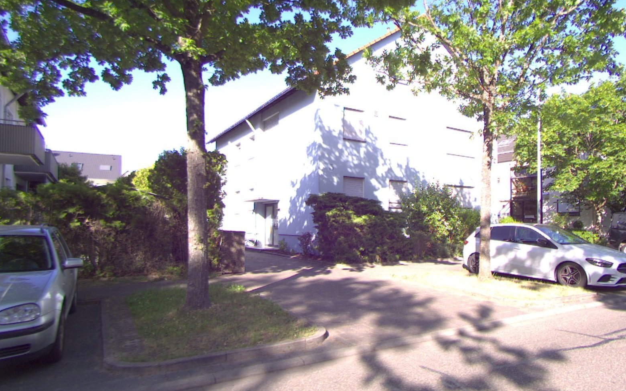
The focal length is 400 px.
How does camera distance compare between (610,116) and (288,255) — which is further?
(610,116)

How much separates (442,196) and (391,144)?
10.3 ft

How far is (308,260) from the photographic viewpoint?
13481 mm

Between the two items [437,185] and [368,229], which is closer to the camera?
[368,229]

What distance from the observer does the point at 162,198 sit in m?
10.0

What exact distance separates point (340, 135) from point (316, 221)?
14.4 feet

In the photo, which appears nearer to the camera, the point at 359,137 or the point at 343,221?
the point at 343,221

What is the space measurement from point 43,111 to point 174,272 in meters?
4.65

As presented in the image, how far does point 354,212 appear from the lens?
43.9 feet

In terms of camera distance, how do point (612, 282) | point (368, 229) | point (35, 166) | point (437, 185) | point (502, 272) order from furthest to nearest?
1. point (35, 166)
2. point (437, 185)
3. point (368, 229)
4. point (502, 272)
5. point (612, 282)

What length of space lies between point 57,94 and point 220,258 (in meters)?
5.12

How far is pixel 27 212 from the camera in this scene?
339 inches

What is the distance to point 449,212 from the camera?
644 inches

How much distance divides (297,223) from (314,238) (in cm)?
148

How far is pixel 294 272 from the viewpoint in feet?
35.2

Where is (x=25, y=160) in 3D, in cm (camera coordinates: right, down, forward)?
(-1092, -129, 1546)

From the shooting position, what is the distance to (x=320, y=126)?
1571 cm

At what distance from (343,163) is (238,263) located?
6951 mm

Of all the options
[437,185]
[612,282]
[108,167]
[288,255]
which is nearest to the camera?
[612,282]

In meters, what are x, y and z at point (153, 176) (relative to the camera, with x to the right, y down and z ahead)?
(-4.88, -0.55, 12.34)

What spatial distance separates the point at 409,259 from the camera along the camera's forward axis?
13895mm

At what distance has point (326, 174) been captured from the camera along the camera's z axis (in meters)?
15.7

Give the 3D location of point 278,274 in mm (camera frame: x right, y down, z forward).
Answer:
(-897, 2021, 10457)
